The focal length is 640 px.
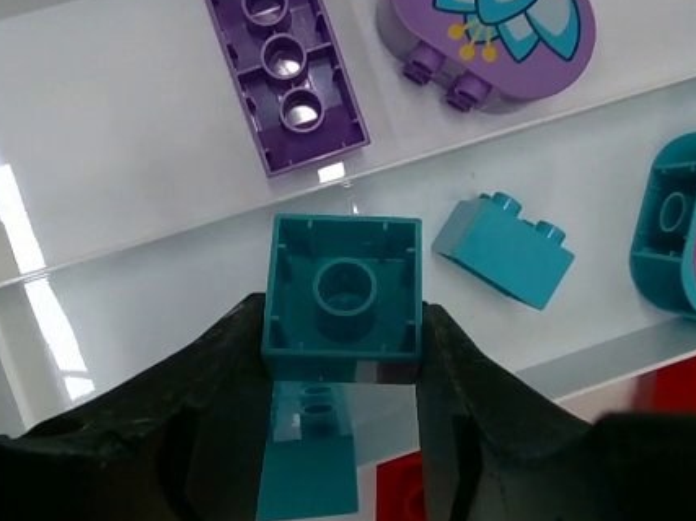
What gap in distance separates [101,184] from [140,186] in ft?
0.039

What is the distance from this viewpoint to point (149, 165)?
20.2 centimetres

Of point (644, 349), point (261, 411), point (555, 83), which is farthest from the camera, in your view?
point (644, 349)

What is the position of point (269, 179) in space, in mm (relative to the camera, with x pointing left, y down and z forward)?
(25, -26, 204)

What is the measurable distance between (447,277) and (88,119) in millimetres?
124

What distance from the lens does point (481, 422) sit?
7.8 cm

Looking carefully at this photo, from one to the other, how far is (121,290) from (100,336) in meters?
0.016

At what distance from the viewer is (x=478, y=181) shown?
0.687ft

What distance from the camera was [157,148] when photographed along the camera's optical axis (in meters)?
0.201

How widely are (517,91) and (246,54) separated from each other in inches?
3.05

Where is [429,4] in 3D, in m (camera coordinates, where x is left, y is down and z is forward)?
(-0.022, -0.071, 0.173)

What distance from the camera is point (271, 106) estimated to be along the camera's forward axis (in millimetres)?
185

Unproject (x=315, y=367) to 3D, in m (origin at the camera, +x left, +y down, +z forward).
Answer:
(0.007, 0.022, 0.135)

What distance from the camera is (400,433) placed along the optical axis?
7.82 inches

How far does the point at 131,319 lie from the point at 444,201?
10.7 cm

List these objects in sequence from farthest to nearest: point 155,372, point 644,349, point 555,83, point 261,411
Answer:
point 644,349 > point 555,83 > point 261,411 > point 155,372

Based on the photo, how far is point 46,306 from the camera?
20.4cm

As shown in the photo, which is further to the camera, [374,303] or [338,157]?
[338,157]

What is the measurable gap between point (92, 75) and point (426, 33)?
104mm

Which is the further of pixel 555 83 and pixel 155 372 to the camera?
pixel 555 83

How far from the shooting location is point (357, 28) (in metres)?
0.202

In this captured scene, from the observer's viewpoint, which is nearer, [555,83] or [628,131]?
[555,83]

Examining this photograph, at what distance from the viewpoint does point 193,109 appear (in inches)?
7.91
